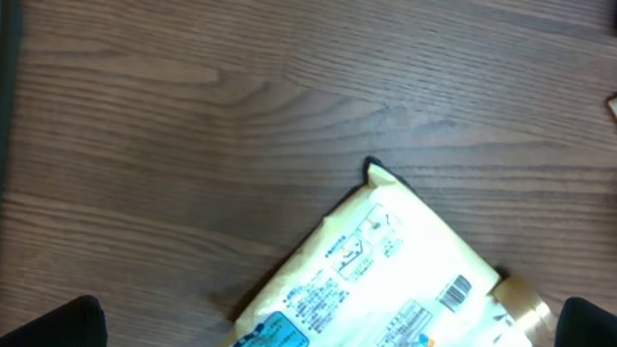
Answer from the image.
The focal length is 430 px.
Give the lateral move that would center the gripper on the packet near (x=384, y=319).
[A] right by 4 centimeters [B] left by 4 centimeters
A
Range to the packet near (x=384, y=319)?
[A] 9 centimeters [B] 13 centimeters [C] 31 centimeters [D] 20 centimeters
C
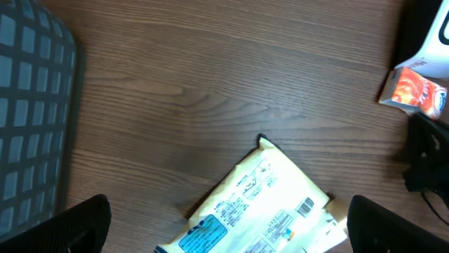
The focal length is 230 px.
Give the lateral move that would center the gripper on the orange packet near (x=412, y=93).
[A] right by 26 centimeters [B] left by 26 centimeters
A
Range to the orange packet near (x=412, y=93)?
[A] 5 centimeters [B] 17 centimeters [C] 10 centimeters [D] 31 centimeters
D
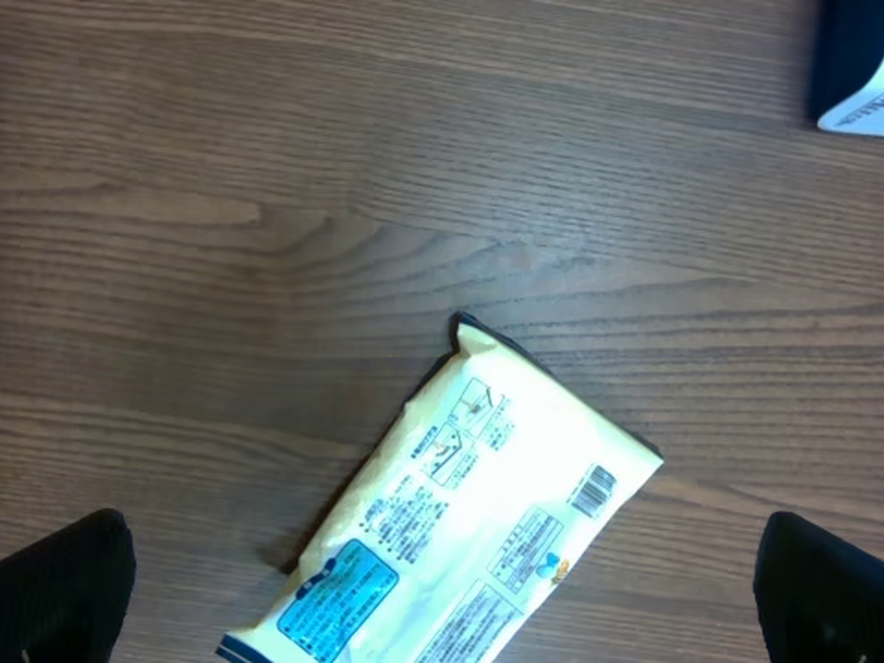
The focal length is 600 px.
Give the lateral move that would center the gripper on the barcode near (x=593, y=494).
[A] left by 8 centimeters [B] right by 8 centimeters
B
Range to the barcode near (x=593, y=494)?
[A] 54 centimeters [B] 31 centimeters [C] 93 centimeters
B
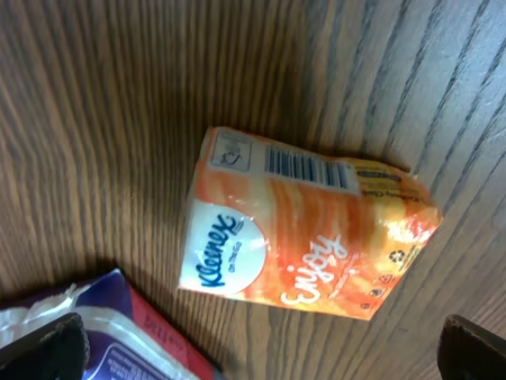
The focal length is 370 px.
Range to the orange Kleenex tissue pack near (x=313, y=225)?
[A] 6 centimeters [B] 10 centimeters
B
